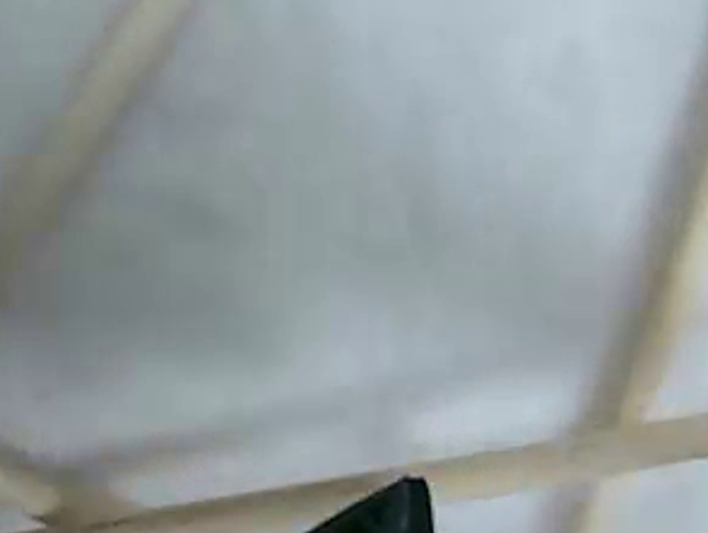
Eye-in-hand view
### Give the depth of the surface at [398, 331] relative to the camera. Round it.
14 cm

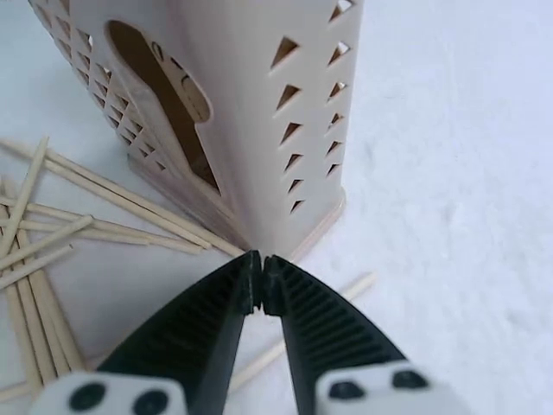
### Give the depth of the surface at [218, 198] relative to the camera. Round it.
18 cm

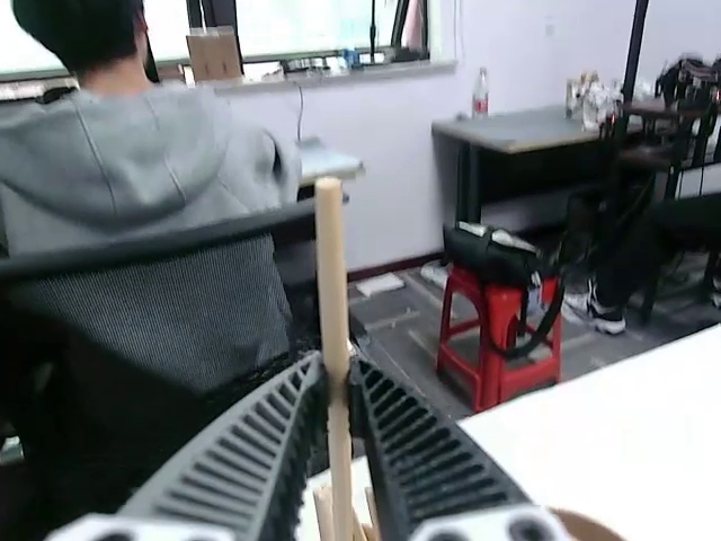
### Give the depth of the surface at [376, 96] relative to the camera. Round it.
216 cm

